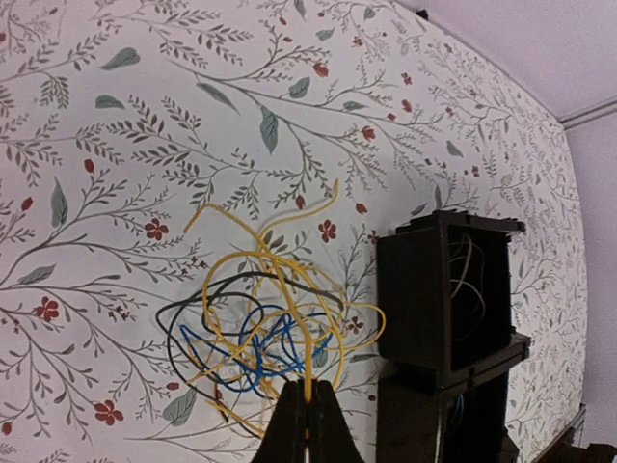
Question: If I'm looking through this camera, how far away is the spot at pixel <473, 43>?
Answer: I'd say 0.463 m.

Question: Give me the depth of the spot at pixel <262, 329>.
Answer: Close to 0.220 m.

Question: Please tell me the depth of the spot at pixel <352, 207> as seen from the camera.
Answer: About 0.270 m.

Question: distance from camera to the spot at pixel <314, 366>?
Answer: Estimated at 0.233 m.

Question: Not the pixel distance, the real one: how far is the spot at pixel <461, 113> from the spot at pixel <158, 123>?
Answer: Around 0.358 m, point to point.

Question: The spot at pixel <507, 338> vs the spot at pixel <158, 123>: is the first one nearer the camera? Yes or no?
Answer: No

